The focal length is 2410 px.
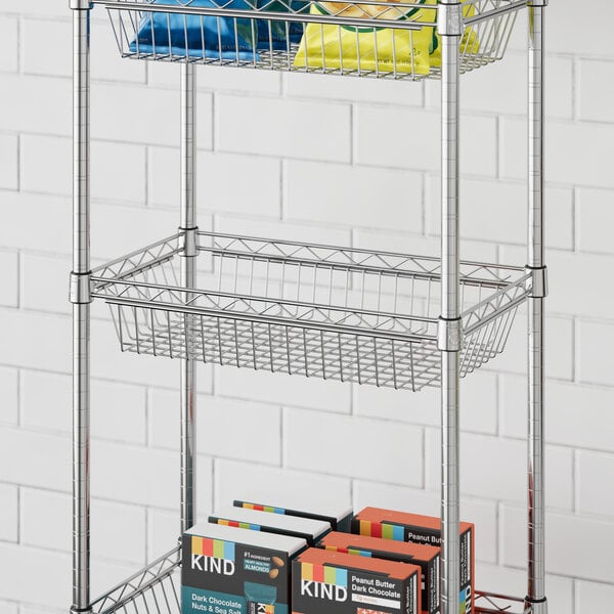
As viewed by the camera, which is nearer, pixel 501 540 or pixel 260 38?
pixel 260 38

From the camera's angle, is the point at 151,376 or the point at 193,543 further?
the point at 151,376

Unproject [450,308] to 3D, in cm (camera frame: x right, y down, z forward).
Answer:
(20, 0, 331)

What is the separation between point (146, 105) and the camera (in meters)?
4.73

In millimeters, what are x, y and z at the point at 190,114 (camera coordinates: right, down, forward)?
(-210, -349, 4362)

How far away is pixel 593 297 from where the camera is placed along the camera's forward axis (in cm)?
415

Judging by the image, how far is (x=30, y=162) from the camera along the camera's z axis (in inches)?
197

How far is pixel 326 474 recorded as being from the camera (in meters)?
4.64

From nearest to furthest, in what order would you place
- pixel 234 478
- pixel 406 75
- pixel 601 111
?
pixel 406 75 < pixel 601 111 < pixel 234 478

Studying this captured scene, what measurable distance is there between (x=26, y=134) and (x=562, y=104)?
1.35 metres

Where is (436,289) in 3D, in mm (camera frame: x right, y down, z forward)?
(233, -32, 4340)

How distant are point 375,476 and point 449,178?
1415 mm

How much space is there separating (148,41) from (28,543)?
1.83m

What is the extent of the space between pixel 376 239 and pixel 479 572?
25.3 inches

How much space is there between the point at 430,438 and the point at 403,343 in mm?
433

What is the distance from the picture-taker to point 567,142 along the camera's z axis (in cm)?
410

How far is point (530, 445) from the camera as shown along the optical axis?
156 inches

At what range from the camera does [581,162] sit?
409 centimetres

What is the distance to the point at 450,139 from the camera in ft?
10.6

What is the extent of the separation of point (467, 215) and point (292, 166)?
1.33 feet

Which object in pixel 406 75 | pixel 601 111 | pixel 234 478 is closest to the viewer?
pixel 406 75

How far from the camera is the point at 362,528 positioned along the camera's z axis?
4006 millimetres

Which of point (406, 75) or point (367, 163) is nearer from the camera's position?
point (406, 75)
